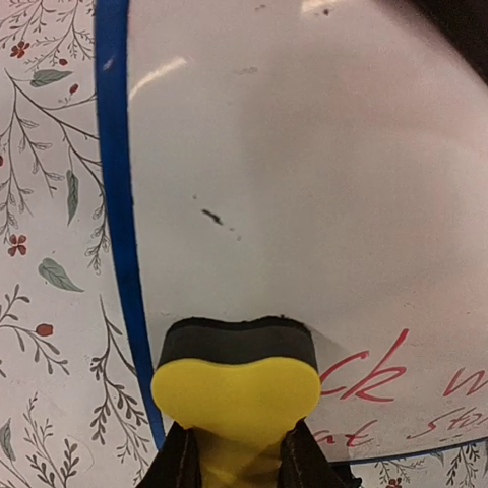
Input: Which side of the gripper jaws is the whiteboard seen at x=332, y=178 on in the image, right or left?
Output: right
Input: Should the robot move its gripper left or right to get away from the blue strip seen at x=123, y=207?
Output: right
